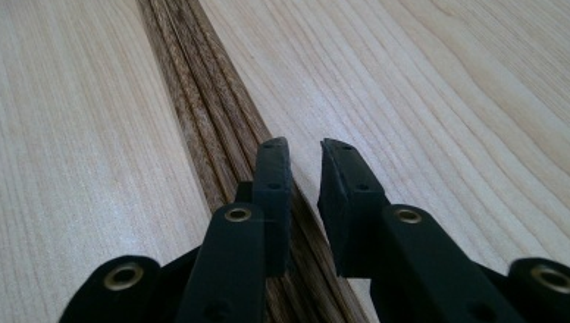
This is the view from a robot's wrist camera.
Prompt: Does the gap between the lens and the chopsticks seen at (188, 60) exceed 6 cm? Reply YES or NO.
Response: YES

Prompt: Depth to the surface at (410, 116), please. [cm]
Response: About 13.6 cm

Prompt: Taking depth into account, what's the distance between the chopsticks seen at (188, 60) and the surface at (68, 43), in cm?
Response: About 5.8 cm

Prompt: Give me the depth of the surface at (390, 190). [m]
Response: About 0.123 m

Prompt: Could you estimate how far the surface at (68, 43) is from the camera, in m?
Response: About 0.145 m

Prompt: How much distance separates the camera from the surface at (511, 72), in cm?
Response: About 14.8 cm

